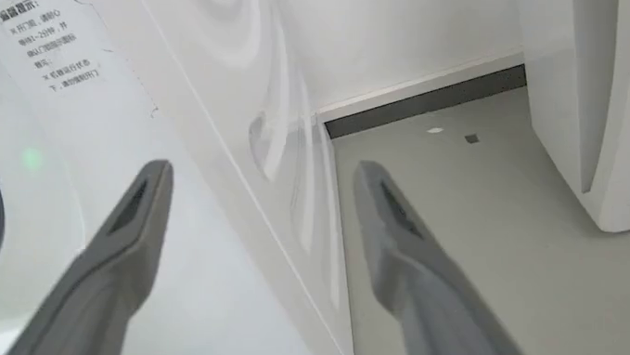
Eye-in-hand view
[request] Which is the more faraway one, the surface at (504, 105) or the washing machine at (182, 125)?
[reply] The surface at (504, 105)
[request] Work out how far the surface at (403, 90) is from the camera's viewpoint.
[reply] 80.6 cm
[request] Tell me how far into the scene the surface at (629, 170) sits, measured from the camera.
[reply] 48.2 cm
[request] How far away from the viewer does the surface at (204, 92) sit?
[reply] 29.8 cm
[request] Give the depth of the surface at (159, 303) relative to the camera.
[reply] 33.9 cm
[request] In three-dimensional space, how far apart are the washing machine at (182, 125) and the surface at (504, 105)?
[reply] 66.7 cm
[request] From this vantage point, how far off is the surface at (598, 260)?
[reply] 55.0 cm
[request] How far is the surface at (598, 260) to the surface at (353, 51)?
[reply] 44.6 cm
